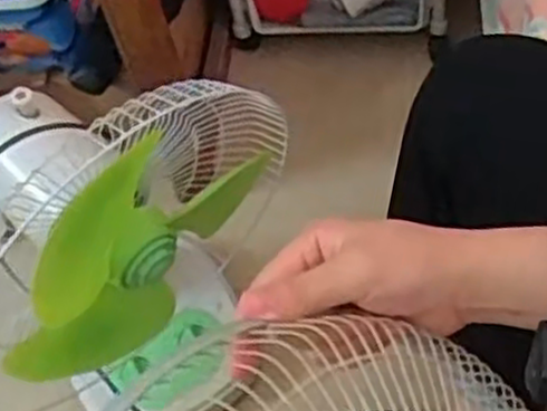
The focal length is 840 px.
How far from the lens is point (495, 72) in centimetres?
49.3

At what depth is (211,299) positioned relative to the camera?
962mm

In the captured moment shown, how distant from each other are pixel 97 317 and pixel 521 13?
47.0cm

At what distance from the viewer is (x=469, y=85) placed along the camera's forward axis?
50.2cm

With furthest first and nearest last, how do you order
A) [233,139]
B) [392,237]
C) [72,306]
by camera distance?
[233,139]
[72,306]
[392,237]

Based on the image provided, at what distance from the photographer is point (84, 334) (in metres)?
0.751

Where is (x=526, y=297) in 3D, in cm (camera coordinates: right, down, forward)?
(11.8, 4.4, 38.6)

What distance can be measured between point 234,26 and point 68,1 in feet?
0.856

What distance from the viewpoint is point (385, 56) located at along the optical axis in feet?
3.787

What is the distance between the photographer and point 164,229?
27.99 inches

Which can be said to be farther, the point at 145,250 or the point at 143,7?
the point at 143,7

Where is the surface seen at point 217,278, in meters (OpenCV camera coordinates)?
(-0.059, 0.079, 0.951)

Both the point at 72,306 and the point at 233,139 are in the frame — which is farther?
the point at 233,139

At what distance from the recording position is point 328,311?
37.6 centimetres

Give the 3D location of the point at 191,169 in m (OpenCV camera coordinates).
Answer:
(-0.073, -0.034, 0.793)

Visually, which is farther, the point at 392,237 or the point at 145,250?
the point at 145,250

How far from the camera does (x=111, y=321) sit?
0.758 metres

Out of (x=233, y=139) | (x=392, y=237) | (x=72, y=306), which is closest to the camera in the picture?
(x=392, y=237)

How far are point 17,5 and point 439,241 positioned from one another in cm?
65.9

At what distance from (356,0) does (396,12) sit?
0.060 meters

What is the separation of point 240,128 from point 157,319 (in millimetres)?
191

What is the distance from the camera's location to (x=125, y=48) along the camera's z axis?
0.859 m

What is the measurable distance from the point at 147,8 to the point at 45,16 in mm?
157
